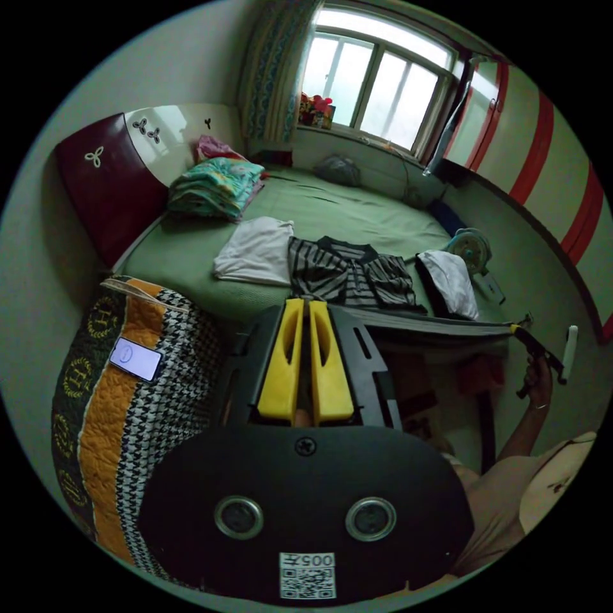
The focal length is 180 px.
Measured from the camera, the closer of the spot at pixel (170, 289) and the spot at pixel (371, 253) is the spot at pixel (170, 289).
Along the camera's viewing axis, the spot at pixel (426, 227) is 145.6 centimeters out.
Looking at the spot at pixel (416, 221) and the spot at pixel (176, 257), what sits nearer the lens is the spot at pixel (176, 257).
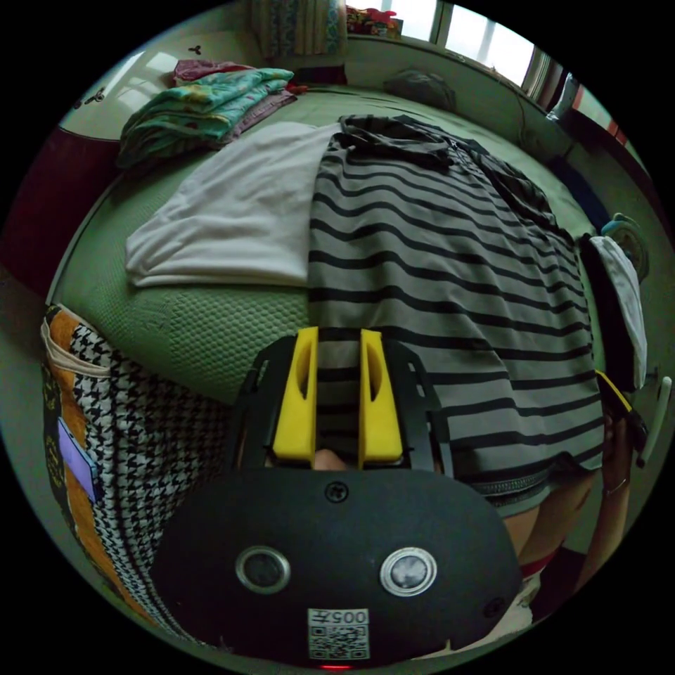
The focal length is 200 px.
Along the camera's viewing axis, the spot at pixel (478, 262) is 23.5 centimeters out.
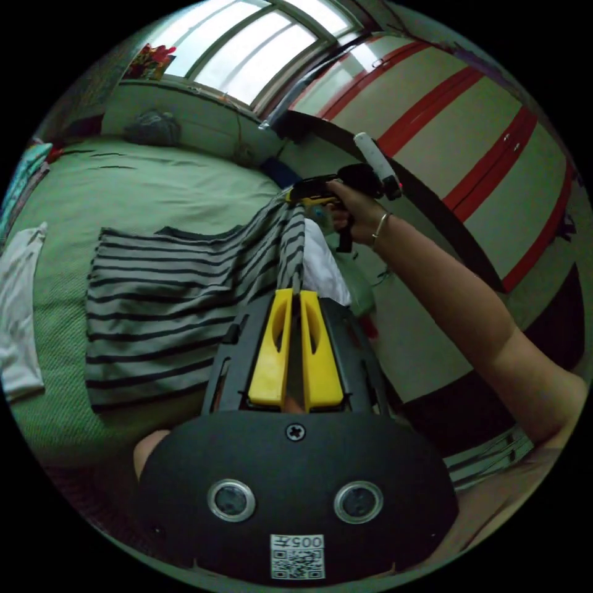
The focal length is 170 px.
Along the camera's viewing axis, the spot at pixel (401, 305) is 134.6 centimeters out.
